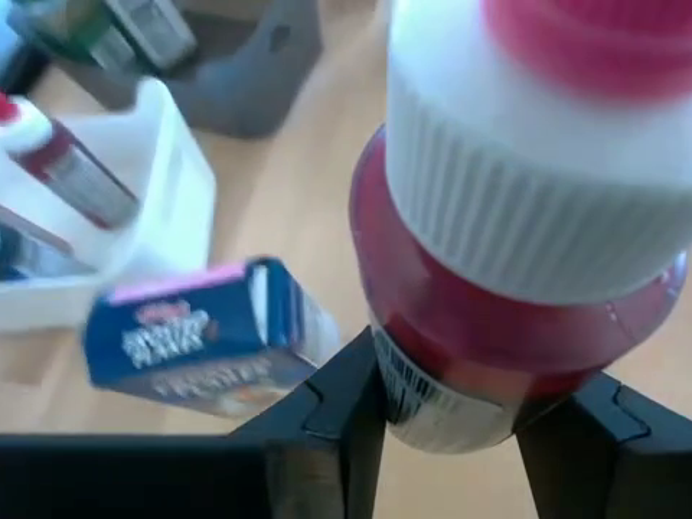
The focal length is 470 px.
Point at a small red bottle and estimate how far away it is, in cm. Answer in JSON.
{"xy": [41, 143], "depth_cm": 26.8}
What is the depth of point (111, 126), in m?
0.32
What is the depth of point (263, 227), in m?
0.33
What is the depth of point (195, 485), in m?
0.04
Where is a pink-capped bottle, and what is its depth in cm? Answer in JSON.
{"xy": [597, 116], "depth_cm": 3.2}
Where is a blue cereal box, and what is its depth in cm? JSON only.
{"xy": [206, 340], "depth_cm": 16.6}
